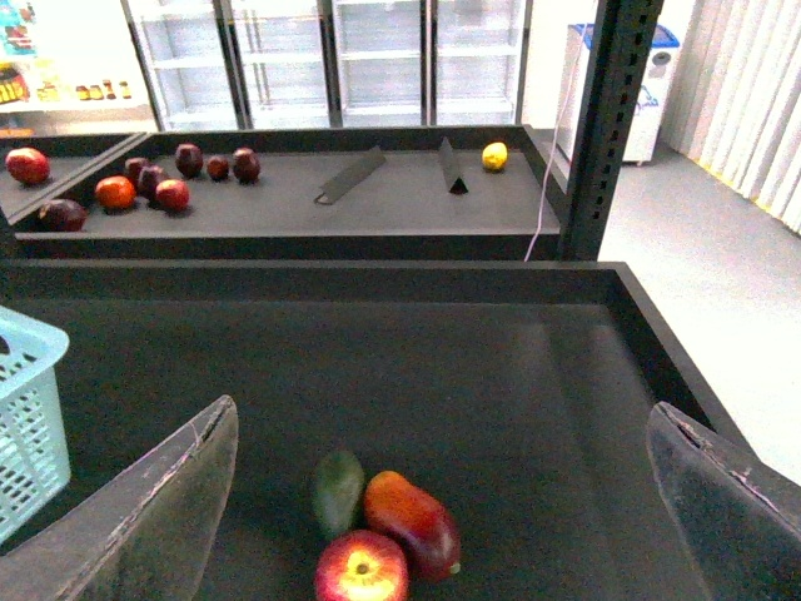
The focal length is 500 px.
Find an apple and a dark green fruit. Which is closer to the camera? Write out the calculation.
Apple: at (363, 566), depth ~ 41.2 cm
Dark green fruit: at (338, 487), depth ~ 49.9 cm
Comparison: 41.2 < 49.9
Answer: apple
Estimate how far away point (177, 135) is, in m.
1.598
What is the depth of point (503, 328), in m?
0.797
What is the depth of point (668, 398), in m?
0.629
